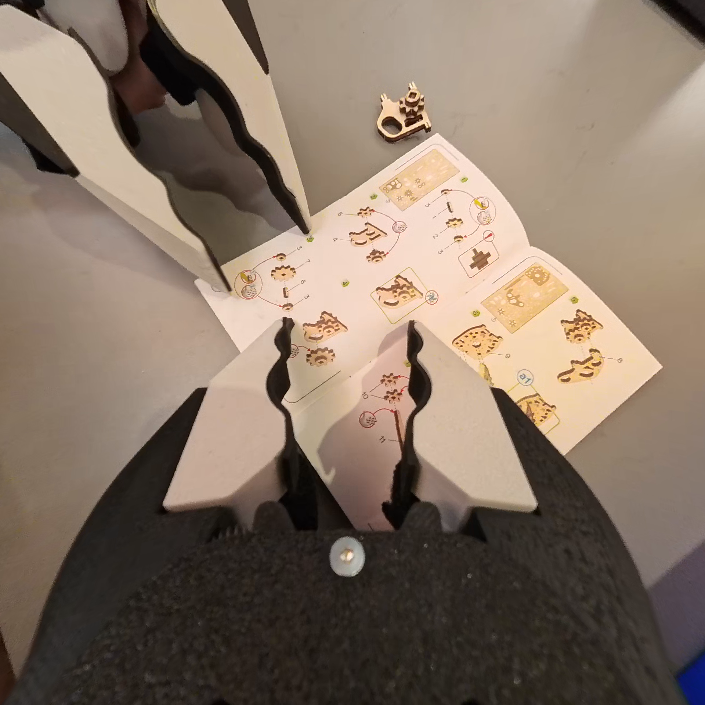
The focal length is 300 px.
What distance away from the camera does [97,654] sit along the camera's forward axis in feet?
0.131

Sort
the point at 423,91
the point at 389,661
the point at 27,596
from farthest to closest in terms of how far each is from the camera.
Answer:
1. the point at 423,91
2. the point at 27,596
3. the point at 389,661

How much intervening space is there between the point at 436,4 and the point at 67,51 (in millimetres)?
246

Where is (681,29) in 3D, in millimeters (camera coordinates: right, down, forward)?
(233, -229, 210)

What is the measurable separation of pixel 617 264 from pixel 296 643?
0.219m

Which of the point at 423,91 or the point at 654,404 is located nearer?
the point at 654,404

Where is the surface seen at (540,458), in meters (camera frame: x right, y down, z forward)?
(0.045, 0.025, 0.070)

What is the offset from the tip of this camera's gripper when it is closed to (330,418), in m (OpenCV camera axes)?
(-0.010, 0.047, -0.008)

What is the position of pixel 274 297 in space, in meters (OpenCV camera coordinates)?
(-0.042, -0.030, 0.158)

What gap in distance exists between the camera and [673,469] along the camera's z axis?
140mm

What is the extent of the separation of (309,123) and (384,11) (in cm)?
11.2

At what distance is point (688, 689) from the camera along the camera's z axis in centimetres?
11.5

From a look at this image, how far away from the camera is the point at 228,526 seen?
0.063 metres

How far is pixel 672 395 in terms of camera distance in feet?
0.489

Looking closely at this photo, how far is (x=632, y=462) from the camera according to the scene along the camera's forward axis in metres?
0.141

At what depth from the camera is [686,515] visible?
0.445 ft

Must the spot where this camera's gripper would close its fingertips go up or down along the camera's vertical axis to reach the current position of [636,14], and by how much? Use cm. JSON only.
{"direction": "up", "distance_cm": 22.8}

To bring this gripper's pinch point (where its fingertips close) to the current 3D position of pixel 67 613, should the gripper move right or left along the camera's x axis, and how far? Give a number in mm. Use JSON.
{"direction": "left", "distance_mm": 44}

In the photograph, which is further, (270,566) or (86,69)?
(86,69)

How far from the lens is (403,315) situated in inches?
6.19

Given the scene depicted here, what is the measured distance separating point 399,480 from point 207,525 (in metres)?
0.098

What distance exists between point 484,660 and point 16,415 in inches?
8.08

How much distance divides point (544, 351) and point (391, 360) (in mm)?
80

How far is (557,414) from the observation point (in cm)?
14.6

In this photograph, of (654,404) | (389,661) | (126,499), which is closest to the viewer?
(389,661)

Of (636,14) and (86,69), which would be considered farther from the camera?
(636,14)

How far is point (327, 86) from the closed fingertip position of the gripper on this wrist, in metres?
0.164
